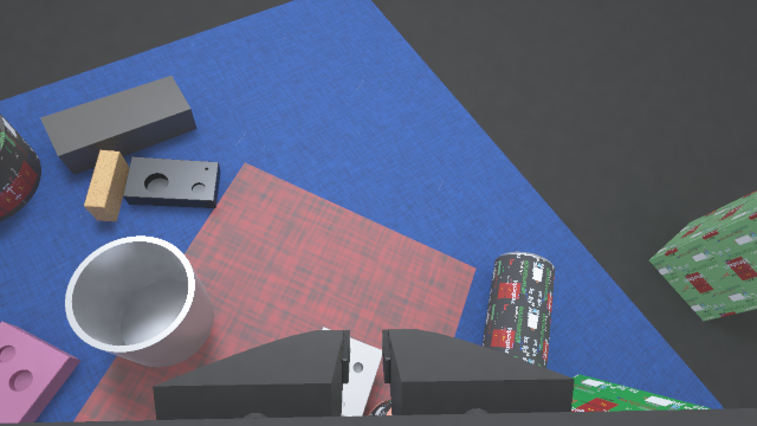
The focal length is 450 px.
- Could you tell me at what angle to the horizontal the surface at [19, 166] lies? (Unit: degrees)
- 89 degrees
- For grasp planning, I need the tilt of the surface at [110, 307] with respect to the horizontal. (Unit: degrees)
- 90 degrees
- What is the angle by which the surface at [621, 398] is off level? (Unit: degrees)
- 74 degrees
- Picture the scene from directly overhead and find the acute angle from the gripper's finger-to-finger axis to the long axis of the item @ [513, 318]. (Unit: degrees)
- 74 degrees
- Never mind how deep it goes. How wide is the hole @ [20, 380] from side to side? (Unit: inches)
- 0.7 in
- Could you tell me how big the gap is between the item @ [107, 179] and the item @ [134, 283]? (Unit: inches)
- 3.0 in
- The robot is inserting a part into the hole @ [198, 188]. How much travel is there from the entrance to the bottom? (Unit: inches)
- 0.2 in
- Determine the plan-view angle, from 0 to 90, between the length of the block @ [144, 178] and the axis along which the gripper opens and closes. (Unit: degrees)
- 1 degree
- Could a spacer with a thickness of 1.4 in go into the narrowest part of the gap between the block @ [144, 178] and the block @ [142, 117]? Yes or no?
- No
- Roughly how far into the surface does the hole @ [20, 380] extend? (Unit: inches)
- 0.4 in
